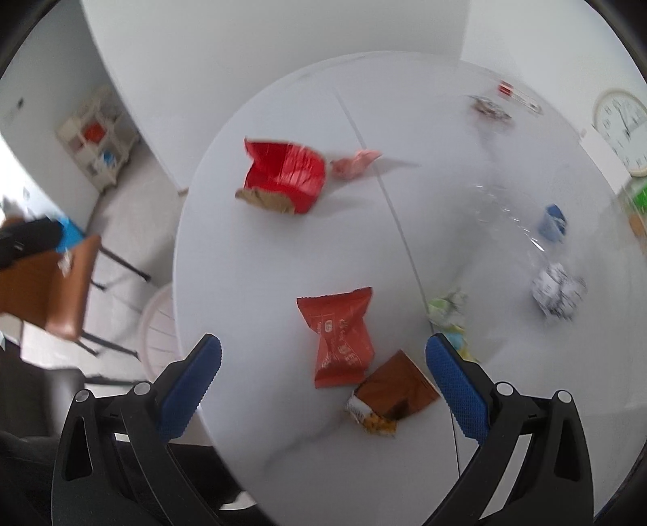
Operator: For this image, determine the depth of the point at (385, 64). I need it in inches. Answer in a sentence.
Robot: Looking through the camera, the point at (385, 64) is about 18.2 inches away.
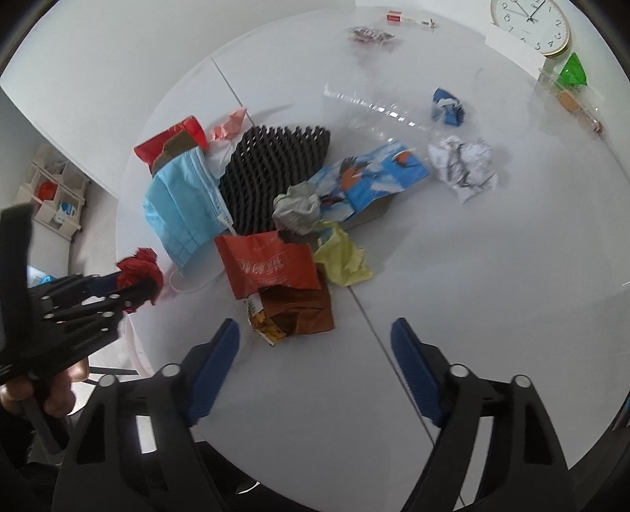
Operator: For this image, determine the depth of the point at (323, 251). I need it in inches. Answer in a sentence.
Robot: Looking through the camera, the point at (323, 251) is about 7.3 inches away.
